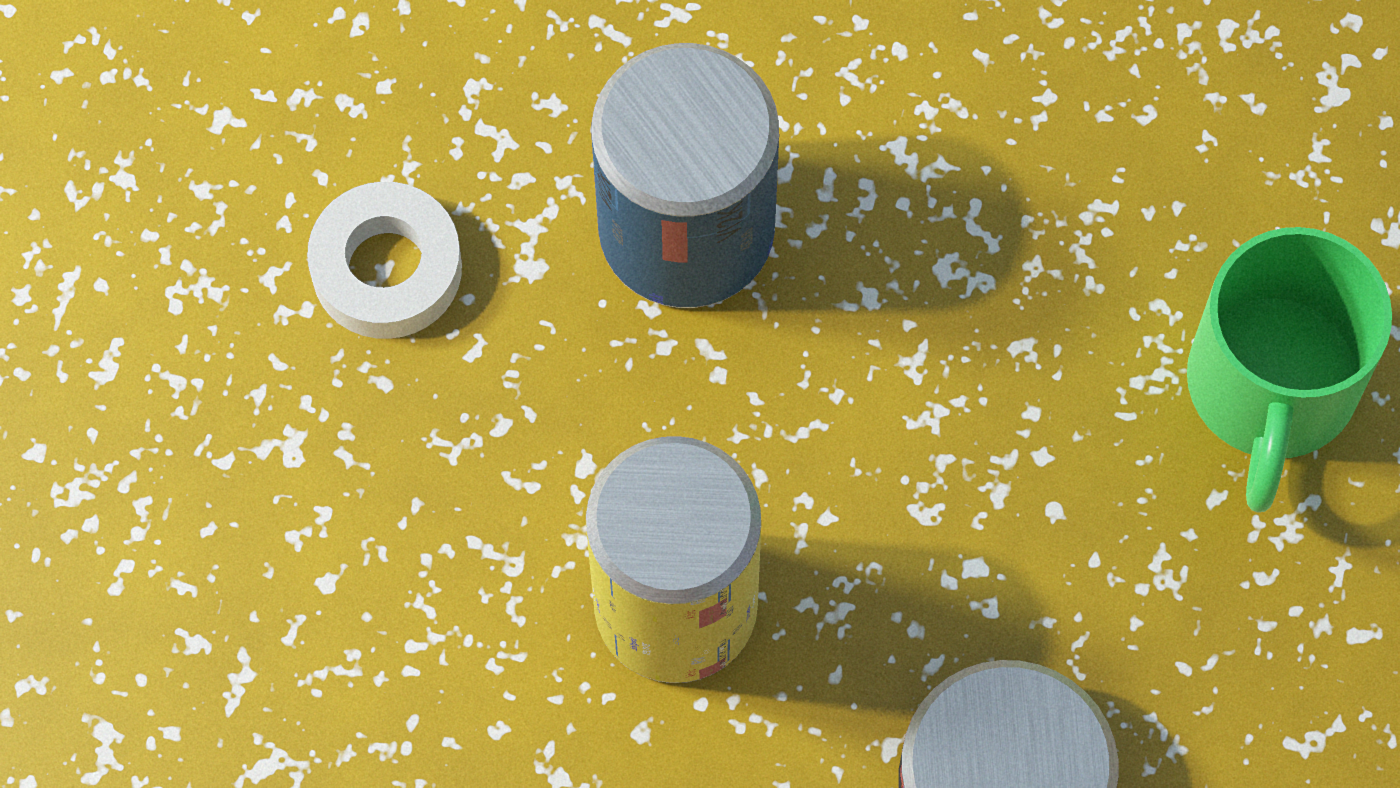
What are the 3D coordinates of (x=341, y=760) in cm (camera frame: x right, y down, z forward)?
(-14.3, 14.7, 152.2)

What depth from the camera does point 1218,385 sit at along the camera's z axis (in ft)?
5.005

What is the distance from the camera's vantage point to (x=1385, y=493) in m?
1.558

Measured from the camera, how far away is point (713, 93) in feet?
4.915

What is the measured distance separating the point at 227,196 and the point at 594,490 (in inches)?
10.28

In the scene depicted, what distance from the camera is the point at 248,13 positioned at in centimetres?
163.1

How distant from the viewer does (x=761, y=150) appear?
1.490 meters

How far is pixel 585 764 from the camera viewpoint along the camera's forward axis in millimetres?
1521

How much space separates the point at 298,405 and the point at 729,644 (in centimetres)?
21.2

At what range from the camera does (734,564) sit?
1.422 m

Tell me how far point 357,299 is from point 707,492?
0.212m

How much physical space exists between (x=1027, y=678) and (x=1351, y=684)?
5.44 inches

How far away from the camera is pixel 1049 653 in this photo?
1.536 meters

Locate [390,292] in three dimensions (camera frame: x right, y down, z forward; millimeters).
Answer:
(-128, -42, 1568)

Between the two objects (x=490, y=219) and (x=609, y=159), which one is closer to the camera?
(x=609, y=159)

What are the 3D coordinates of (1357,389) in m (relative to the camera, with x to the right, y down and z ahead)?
(0.261, -0.002, 1.509)

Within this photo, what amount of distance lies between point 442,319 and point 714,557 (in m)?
0.218

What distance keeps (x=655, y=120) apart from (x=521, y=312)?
13.0cm

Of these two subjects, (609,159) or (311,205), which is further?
(311,205)

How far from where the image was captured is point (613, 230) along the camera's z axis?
1.539 m
